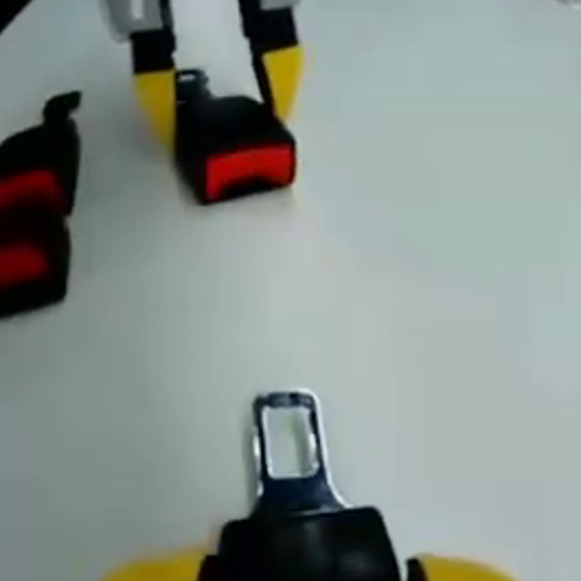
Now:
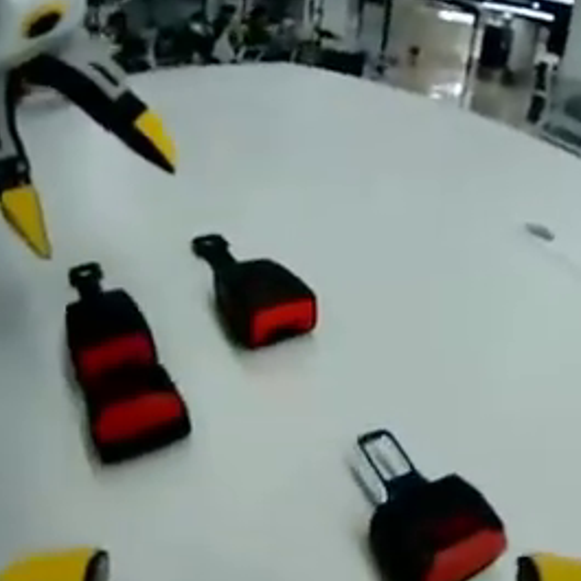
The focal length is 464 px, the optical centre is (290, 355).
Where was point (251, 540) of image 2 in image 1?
[78, 449]
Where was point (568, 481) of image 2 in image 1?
[558, 504]
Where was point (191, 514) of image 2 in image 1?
[32, 397]
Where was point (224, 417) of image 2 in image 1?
[120, 283]
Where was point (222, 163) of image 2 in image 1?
hidden
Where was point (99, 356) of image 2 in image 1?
[1, 192]
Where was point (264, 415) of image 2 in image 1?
[167, 289]
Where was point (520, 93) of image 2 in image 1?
out of view
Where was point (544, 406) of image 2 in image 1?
[569, 379]
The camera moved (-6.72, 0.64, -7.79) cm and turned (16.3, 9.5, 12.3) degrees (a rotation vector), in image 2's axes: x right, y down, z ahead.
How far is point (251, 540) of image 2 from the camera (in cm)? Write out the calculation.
In image 1: (78, 449)
Lens distortion: too large to triangulate
Estimated depth ≈ 19.7 cm
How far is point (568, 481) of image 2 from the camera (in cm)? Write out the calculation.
In image 1: (558, 504)
Lens distortion: too large to triangulate
Estimated depth ≈ 22.3 cm
